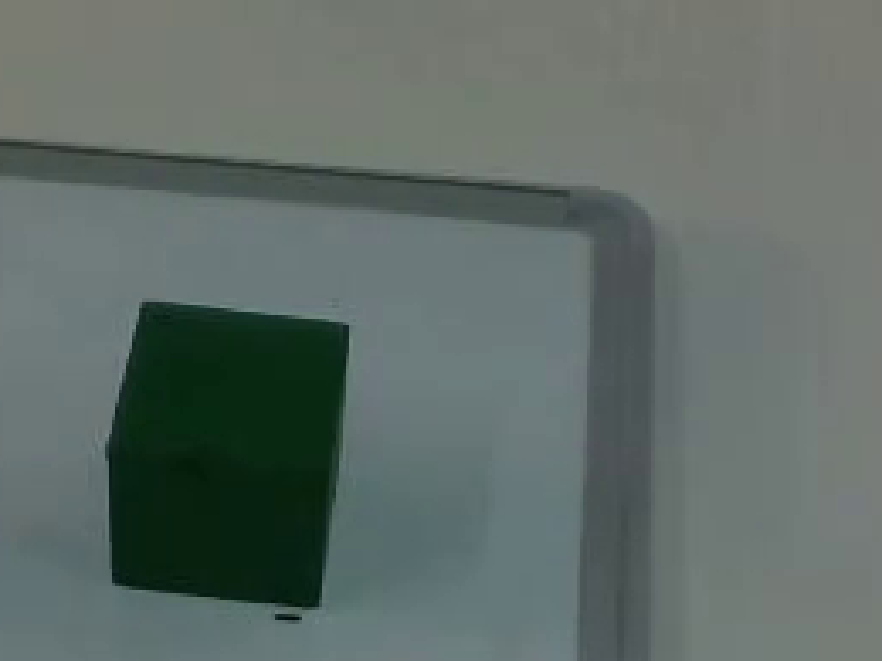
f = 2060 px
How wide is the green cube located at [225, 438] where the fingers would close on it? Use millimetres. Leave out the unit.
50
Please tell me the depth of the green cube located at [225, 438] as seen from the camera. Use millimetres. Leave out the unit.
448
